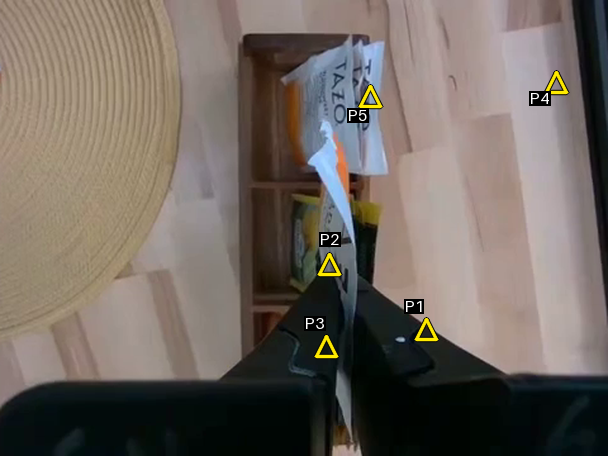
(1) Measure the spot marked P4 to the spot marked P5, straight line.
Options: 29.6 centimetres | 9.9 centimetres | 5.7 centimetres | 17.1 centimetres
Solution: 17.1 centimetres
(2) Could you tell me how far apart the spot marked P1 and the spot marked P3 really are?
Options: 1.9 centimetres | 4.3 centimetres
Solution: 1.9 centimetres
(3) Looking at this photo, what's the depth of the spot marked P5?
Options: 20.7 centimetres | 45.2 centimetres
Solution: 20.7 centimetres
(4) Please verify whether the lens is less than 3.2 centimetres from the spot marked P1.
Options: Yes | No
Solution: No
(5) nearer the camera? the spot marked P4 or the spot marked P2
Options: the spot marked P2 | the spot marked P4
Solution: the spot marked P2
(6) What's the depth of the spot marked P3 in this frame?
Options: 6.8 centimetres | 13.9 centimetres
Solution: 6.8 centimetres
